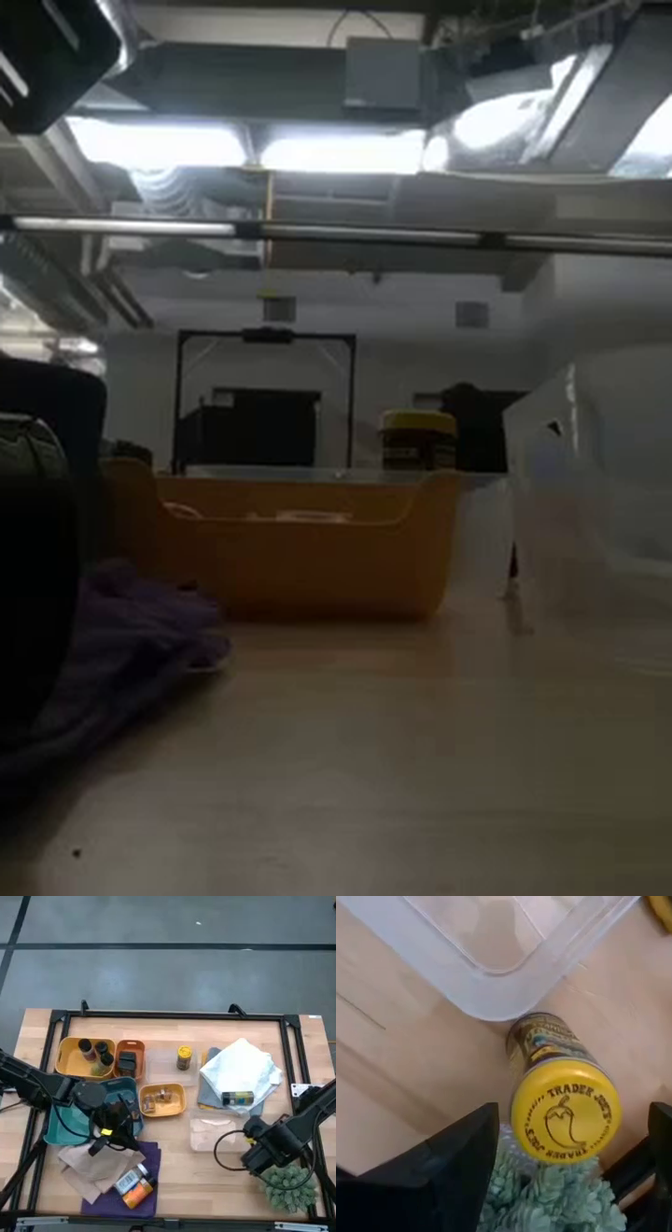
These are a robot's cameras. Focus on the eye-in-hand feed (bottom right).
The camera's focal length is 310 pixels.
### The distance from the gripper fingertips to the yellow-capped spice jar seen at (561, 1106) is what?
Around 2.0 cm.

